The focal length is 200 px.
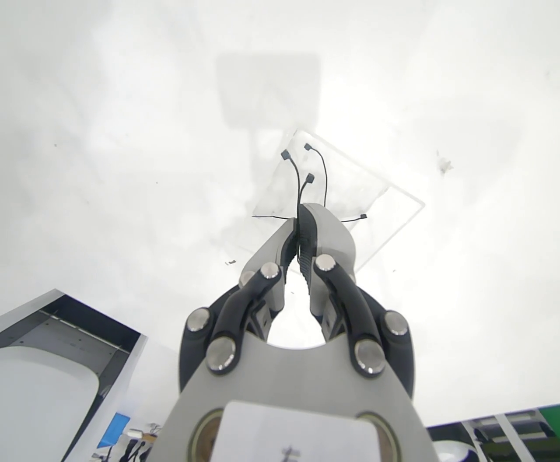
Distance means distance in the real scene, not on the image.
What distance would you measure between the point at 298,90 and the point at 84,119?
0.157 metres

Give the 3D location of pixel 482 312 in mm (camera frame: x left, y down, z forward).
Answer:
(-206, 106, 216)

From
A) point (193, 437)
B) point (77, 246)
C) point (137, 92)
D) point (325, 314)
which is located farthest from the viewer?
point (77, 246)

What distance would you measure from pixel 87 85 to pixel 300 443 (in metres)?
0.218

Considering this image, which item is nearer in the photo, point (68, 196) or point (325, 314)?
point (325, 314)

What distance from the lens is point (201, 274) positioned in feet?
0.698

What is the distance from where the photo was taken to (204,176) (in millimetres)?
159

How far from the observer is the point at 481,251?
7.06 inches

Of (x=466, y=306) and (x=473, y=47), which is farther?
(x=466, y=306)

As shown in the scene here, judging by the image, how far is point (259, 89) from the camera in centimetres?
12.8

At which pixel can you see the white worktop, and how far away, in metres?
[132, 131], 0.145 metres

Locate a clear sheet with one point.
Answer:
[354, 184]

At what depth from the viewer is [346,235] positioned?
102 millimetres

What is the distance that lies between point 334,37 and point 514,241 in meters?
0.220

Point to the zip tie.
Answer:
[308, 177]

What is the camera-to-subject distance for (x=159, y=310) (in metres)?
0.245

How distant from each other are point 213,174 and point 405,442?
0.555ft

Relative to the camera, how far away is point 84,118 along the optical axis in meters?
0.142

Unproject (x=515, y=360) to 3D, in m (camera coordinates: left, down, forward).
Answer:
(-0.285, 0.188, 0.253)

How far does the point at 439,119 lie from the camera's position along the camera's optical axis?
0.432 ft
